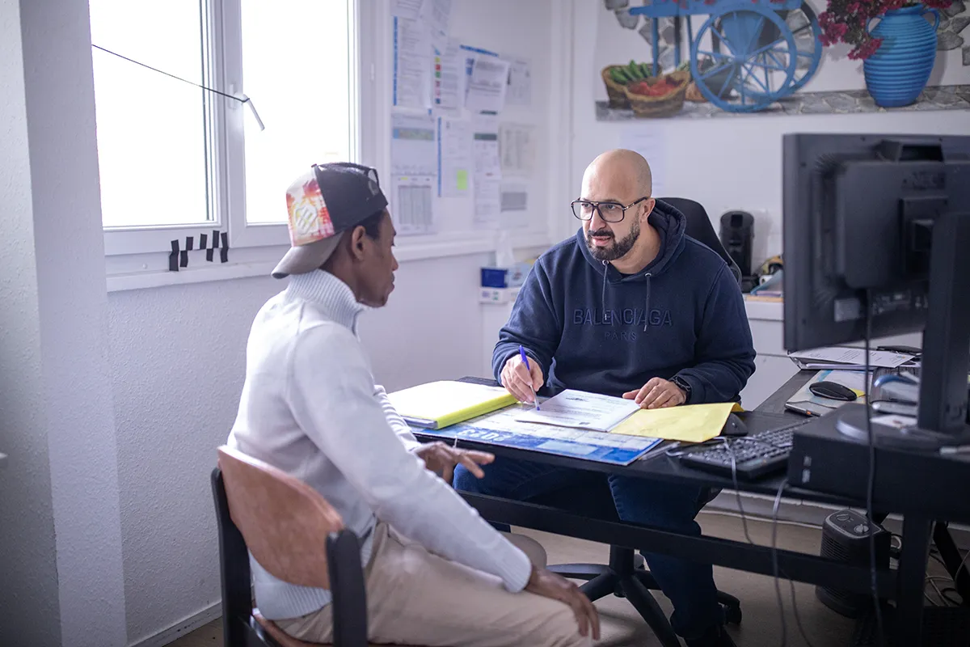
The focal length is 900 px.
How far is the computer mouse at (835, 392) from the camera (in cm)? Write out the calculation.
Endpoints: (808, 387), (857, 395)
Real span ~ 10.1 cm
Span in pixels = sqrt((857 - 808)**2 + (395 - 387)**2) = 50 px
Depth = focal length * real span / span in pixels = 900 * 10.1 / 50 = 181.8 cm
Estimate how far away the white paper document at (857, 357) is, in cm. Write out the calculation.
Endpoints: (789, 357), (913, 357)
Real span ~ 31.1 cm
Span in pixels = 913 - 789 = 124 px
Depth = focal length * real span / span in pixels = 900 * 31.1 / 124 = 225.7 cm
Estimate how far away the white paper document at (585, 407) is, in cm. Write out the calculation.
Endpoints: (516, 420), (639, 407)
Real span ~ 24.4 cm
Span in pixels = sqrt((639 - 516)**2 + (420 - 407)**2) = 124 px
Depth = focal length * real span / span in pixels = 900 * 24.4 / 124 = 177.1 cm
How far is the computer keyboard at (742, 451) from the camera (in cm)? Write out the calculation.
Endpoints: (681, 454), (802, 425)
Real span ~ 19.8 cm
Span in pixels = sqrt((802 - 681)**2 + (454 - 425)**2) = 124 px
Depth = focal length * real span / span in pixels = 900 * 19.8 / 124 = 143.7 cm
